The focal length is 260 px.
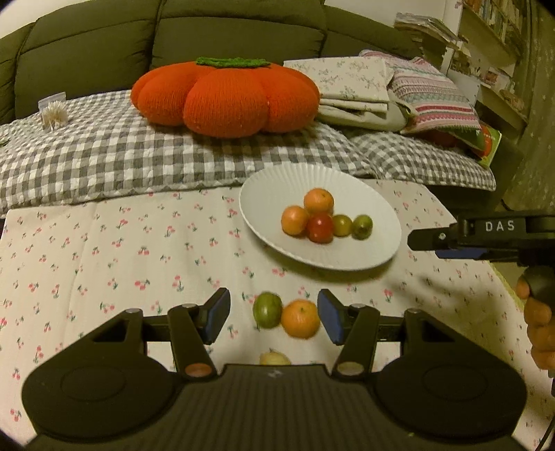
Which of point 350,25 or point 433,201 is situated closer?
point 433,201

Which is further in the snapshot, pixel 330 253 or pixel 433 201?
pixel 433 201

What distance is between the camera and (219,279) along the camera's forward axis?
0.861ft

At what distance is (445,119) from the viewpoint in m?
0.530

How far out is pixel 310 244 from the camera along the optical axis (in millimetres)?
308

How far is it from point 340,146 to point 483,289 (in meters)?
0.367

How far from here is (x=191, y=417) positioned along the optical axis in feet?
0.141

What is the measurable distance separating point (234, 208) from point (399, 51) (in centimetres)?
106.1

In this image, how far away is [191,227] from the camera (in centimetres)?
31.1

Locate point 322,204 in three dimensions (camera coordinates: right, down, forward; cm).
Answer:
(6.3, -3.8, 33.6)

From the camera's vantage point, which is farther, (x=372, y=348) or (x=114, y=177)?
(x=114, y=177)

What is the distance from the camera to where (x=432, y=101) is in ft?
1.777

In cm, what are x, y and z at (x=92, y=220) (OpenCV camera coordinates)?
(-25.1, -1.8, 29.3)

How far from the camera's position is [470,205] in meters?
0.668

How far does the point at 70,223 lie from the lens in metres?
0.280

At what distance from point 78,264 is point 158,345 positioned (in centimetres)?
14.7

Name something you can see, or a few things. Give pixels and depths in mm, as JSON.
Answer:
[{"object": "white ribbed plate", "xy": [264, 194], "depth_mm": 343}, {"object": "green fruit", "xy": [267, 309], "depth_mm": 224}, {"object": "orange pumpkin cushion", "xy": [225, 94], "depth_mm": 327}, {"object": "pale fruit", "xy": [274, 358], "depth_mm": 190}, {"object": "red tomato", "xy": [320, 227], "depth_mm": 304}, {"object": "checked blanket", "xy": [104, 156], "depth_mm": 318}]

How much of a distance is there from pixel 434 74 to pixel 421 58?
0.155 metres
